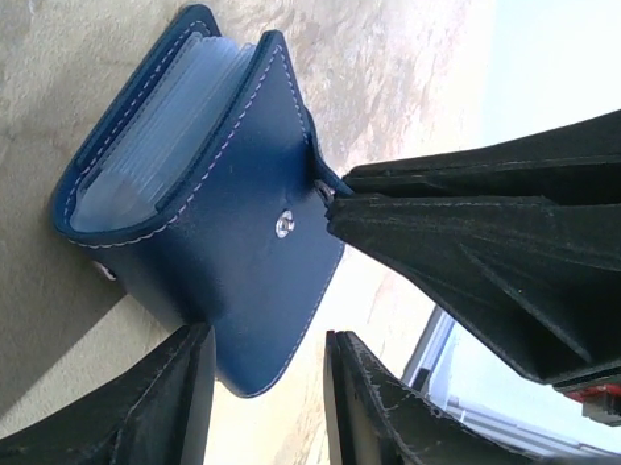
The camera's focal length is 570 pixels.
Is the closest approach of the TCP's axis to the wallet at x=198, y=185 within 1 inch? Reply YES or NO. NO
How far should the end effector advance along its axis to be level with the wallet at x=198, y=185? 1 centimetre
